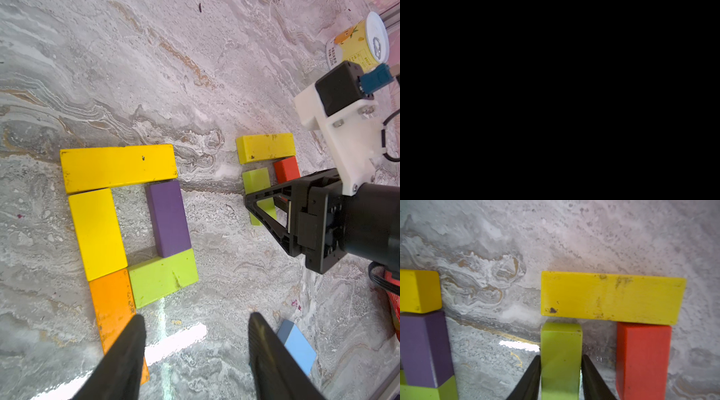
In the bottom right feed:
Operator: Please tell me the depth of the red block seen at 642,356 as seen from the camera.
A: 8 centimeters
B: 5 centimeters
C: 22 centimeters
D: 13 centimeters
Robot: A
Operator: So how far away from us is the point at 529,238 in this picture?
A: 5 centimeters
B: 13 centimeters
C: 8 centimeters
Robot: C
Operator: distance camera the long scuffed yellow block seen at 611,296
A: 4 centimeters
B: 2 centimeters
C: 7 centimeters
D: 1 centimeter
Robot: C
Operator: What's the z-distance of the point at 609,382 from the camera?
A: 5 centimeters
B: 1 centimeter
C: 10 centimeters
D: 3 centimeters
Robot: C
Operator: Could you tell me how far apart the point at 529,238 and the long scuffed yellow block seen at 611,296 really are?
A: 4 centimeters
B: 7 centimeters
Robot: B
Operator: depth from camera for the point at 684,215
A: 13 centimeters
B: 7 centimeters
Robot: B
Operator: Give an estimate of the distance between the point at 605,215 and the red block seen at 642,356.
A: 4 centimeters
B: 2 centimeters
C: 20 centimeters
D: 9 centimeters
Robot: D
Operator: How far would I have to move to get from the point at 684,215 to the point at 609,382 in a straight line?
A: 13 centimeters
B: 19 centimeters
Robot: A
